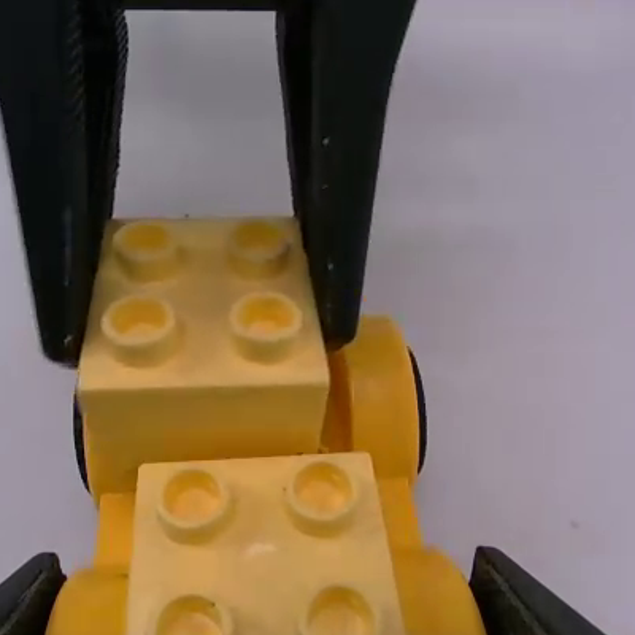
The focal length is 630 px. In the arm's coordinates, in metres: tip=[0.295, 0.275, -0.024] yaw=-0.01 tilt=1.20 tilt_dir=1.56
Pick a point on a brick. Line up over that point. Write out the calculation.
Brick: at (205, 330)
Where the gripper would land: (271, 587)
Offset right in the image ~ -0.009 m
Offset up in the image ~ 0.022 m
Image right, in the arm's axes = (cos(yaw), sin(yaw)) = (cos(-0.01), sin(-0.01)) = (1.000, -0.010)
Image up, in the arm's axes = (-sin(yaw), cos(yaw)) = (0.010, 1.000)
Move = offset right * image right + offset up * image up = -0.009 * (1.000, -0.010) + 0.022 * (0.010, 1.000) = (-0.009, 0.022) m
New position = tip + move = (0.295, 0.275) + (-0.009, 0.022) = (0.286, 0.297) m
Length of the move = sqrt((-0.009)**2 + 0.022**2) = 0.024 m
Lined up before moving (within 0.02 m)? 0.024 >= 0.02, so no
